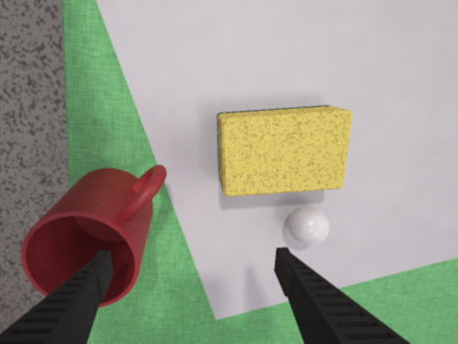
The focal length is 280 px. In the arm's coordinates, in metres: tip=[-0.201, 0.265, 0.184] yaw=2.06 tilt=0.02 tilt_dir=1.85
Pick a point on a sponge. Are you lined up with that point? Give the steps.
Sponge: pixel (282, 149)
Where the gripper would land: (190, 194)
Offset right in the image: about 0.069 m
Offset up in the image: about 0.051 m
Image right, in the arm's axes = (cos(yaw), sin(yaw)) = (cos(2.06), sin(2.06)) = (-0.470, 0.883)
Image up, in the arm's axes = (-sin(yaw), cos(yaw)) = (-0.883, -0.470)
Move = offset right * image right + offset up * image up = 0.069 * (-0.470, 0.883) + 0.051 * (-0.883, -0.470) = (-0.077, 0.037) m
New position = tip + move = (-0.201, 0.265) + (-0.077, 0.037) = (-0.278, 0.302) m
Length of the move = sqrt((-0.077)^2 + 0.037^2) = 0.085 m
Lined up (within 0.02 m)? 0.085 >= 0.02, so no
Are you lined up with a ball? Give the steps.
Ball: pixel (308, 225)
Where the gripper would land: (190, 194)
Offset right in the image: about 0.098 m
Offset up in the image: about -0.017 m
Image right, in the arm's axes = (cos(yaw), sin(yaw)) = (cos(2.06), sin(2.06)) = (-0.470, 0.883)
Image up, in the arm's axes = (-sin(yaw), cos(yaw)) = (-0.883, -0.470)
Move = offset right * image right + offset up * image up = 0.098 * (-0.470, 0.883) + (-0.017) * (-0.883, -0.470) = (-0.031, 0.095) m
New position = tip + move = (-0.201, 0.265) + (-0.031, 0.095) = (-0.232, 0.360) m
Length of the move = sqrt((-0.031)^2 + 0.095^2) = 0.100 m
Lined up (within 0.02 m)? 0.100 >= 0.02, so no
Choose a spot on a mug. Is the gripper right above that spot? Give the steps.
Mug: pixel (89, 235)
Where the gripper would land: (190, 194)
Offset right in the image: about -0.097 m
Offset up in the image: about -0.037 m
Image right, in the arm's axes = (cos(yaw), sin(yaw)) = (cos(2.06), sin(2.06)) = (-0.470, 0.883)
Image up, in the arm's axes = (-sin(yaw), cos(yaw)) = (-0.883, -0.470)
Move = offset right * image right + offset up * image up = -0.097 * (-0.470, 0.883) + (-0.037) * (-0.883, -0.470) = (0.078, -0.068) m
New position = tip + move = (-0.201, 0.265) + (0.078, -0.068) = (-0.123, 0.197) m
Length of the move = sqrt(0.078^2 + (-0.068)^2) = 0.103 m
Lined up (within 0.02 m)? 0.103 >= 0.02, so no
